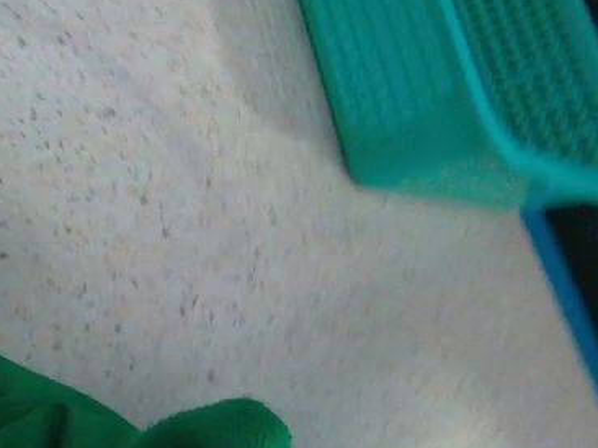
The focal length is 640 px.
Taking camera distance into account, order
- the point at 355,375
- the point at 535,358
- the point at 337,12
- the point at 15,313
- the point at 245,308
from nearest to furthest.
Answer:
the point at 15,313, the point at 245,308, the point at 355,375, the point at 337,12, the point at 535,358

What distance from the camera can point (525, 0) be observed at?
56.3 cm

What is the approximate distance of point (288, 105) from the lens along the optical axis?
0.39 metres

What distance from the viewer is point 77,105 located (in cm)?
27.9

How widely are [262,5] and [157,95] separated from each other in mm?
133

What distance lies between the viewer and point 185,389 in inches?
10.22

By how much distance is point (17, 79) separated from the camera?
0.26 m

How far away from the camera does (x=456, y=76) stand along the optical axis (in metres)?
0.33

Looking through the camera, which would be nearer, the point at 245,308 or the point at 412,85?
the point at 245,308

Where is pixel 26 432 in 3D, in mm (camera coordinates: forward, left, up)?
(178, 81, -62)

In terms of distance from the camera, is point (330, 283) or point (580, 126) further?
point (580, 126)

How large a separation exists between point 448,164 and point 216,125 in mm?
125

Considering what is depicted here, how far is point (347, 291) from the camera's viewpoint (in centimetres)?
36.3

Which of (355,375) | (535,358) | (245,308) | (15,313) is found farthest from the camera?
(535,358)

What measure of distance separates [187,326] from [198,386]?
2.7cm

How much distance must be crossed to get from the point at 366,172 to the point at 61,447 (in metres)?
0.26

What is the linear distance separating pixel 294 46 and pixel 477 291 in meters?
0.21

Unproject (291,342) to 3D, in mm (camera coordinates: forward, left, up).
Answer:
(316, 4, -59)

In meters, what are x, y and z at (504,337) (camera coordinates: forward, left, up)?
(0.473, -0.148, -0.083)

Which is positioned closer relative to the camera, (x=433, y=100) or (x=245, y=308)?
(x=245, y=308)

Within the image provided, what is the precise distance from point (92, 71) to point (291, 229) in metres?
0.13

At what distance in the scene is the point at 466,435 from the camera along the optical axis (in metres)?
0.39

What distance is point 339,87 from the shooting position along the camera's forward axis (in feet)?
1.35
